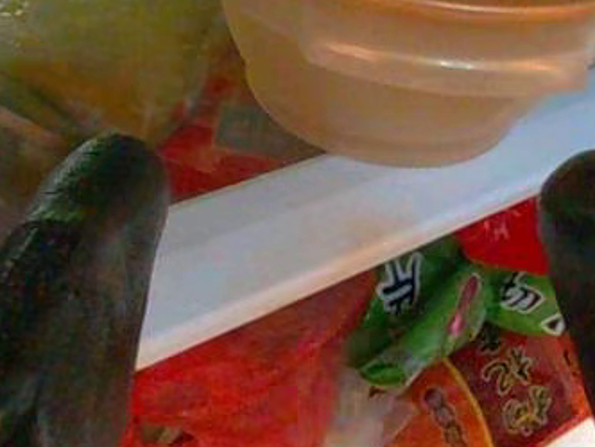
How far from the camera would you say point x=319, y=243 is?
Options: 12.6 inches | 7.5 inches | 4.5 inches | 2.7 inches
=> 7.5 inches
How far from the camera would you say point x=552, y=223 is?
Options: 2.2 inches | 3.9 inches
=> 3.9 inches
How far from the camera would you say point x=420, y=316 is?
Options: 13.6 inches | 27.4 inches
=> 13.6 inches
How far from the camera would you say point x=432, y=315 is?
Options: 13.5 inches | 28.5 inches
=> 13.5 inches
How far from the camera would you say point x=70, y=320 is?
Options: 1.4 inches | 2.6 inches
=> 2.6 inches
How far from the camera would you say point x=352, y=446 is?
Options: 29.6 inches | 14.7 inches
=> 14.7 inches
